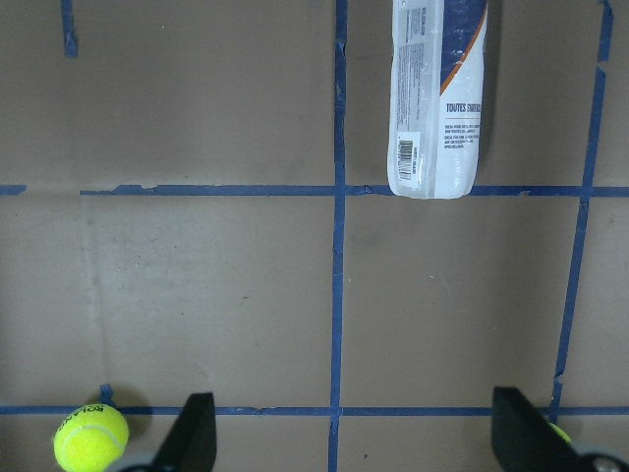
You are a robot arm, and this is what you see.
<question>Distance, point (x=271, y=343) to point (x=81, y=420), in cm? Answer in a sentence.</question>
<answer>The 3D distance between point (x=271, y=343) and point (x=81, y=420) comes to 20 cm.</answer>
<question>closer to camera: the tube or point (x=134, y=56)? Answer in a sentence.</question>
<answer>In the comparison between the tube and point (x=134, y=56), the closer to the camera is the tube.</answer>
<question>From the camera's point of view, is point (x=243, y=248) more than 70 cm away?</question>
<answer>No</answer>
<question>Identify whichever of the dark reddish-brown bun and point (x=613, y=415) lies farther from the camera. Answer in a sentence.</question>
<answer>I don't see a dark reddish-brown bun.</answer>
